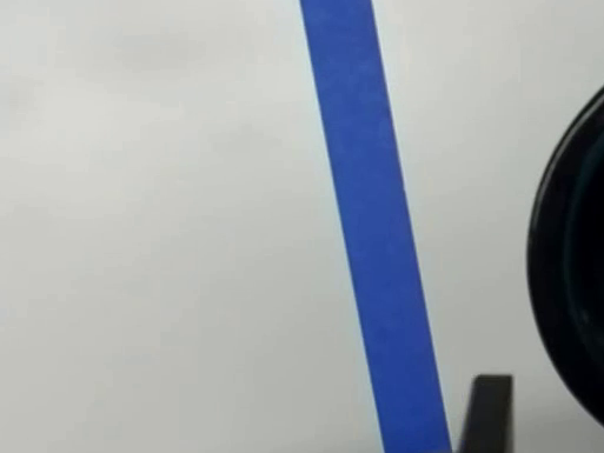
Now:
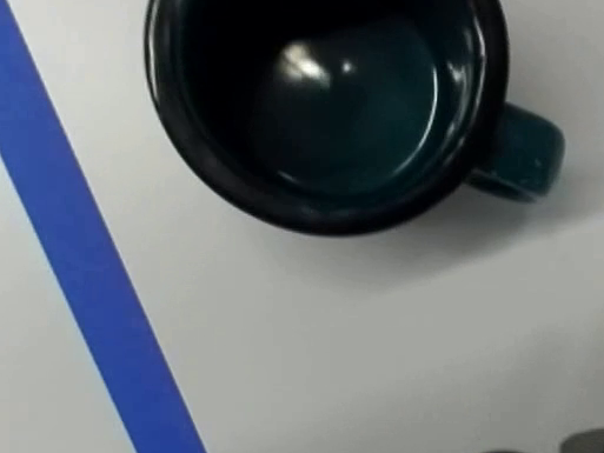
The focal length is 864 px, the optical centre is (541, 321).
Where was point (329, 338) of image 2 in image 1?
out of view
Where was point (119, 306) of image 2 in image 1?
[426, 422]
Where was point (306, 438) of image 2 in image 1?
out of view
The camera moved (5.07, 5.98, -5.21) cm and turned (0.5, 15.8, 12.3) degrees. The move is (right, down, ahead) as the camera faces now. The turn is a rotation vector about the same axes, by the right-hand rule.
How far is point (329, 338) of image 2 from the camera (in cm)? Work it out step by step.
Same point in image 1: out of view, so can't triangulate
Depth: about 35.1 cm
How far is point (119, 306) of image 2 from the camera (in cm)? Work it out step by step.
Same point in image 1: (426, 422)
Lens distortion: small
Without the rotation = (426, 422) rotated by (-0.5, -15.8, -12.3) degrees = (197, 488)
Shift in y = 488 - 306 = 182 px
Pixels from centre = 488 - 321 = 167 px
Depth = (focal length * move down - pixels from centre * move ahead) / shift = (864 * 5.98 - 167 * (-5.21)) / 182 = (5166.72 - (-870.07)) / 182 = 6036.79 / 182 = 33.2 cm
